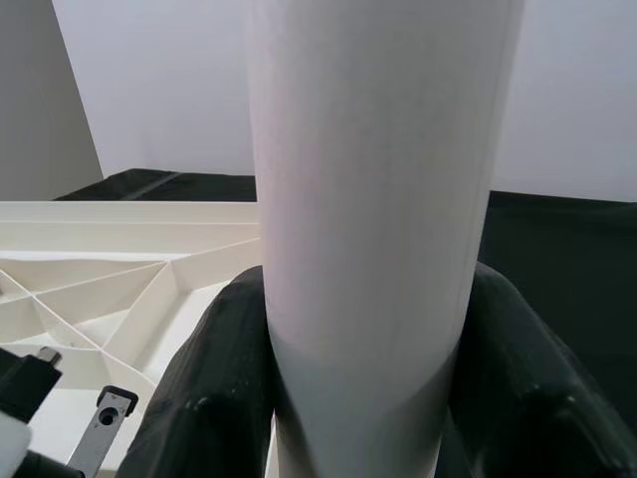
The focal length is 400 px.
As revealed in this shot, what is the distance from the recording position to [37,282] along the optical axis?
0.362m

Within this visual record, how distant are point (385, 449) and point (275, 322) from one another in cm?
2.8

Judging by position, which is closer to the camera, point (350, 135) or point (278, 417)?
point (350, 135)

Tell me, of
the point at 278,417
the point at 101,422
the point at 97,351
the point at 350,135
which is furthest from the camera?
the point at 97,351

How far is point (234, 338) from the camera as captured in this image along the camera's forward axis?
6.1 cm

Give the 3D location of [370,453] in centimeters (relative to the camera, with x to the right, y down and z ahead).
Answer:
(0.8, 3.6, 6.7)

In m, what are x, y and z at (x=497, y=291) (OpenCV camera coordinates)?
(0.030, 0.010, 0.069)

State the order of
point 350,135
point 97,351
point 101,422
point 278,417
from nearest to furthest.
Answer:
point 350,135
point 278,417
point 101,422
point 97,351

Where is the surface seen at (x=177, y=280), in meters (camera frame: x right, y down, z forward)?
(-0.132, 0.043, 0.374)

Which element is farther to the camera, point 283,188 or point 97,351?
point 97,351

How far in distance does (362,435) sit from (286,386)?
1.5 cm

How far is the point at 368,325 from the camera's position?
0.186 ft

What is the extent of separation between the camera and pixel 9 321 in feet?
1.025

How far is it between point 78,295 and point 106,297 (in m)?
0.021

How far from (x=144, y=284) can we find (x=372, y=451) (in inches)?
13.05

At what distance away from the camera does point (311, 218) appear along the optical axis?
55 millimetres

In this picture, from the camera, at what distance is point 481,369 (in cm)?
6.3

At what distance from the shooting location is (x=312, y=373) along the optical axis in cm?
6.2

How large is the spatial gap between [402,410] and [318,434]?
1.5 cm

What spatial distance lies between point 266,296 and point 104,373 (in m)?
0.257

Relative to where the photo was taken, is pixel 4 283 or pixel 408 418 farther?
pixel 4 283

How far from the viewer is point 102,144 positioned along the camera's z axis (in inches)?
30.93

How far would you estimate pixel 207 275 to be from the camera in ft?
1.280
